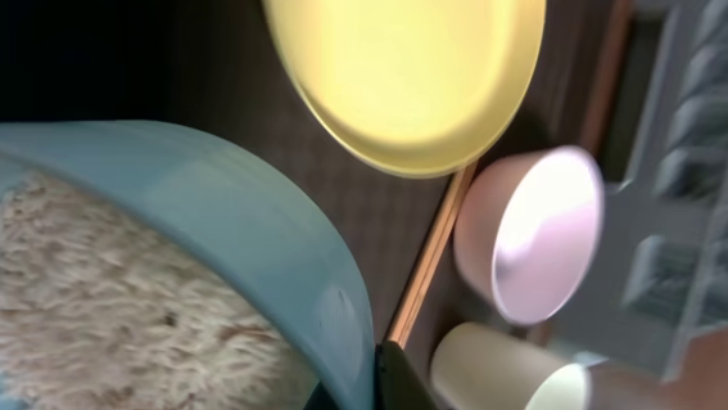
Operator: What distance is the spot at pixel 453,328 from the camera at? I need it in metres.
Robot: Roughly 0.308 metres from the viewpoint.
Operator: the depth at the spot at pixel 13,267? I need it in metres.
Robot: Roughly 0.103 metres.
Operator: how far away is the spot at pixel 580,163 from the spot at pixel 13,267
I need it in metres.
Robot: About 0.299 metres.
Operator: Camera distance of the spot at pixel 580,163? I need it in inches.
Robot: Its depth is about 11.1 inches.
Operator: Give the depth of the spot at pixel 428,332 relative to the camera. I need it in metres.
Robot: Somewhere near 0.295 metres.
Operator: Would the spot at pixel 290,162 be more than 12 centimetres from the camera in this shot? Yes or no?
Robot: Yes.
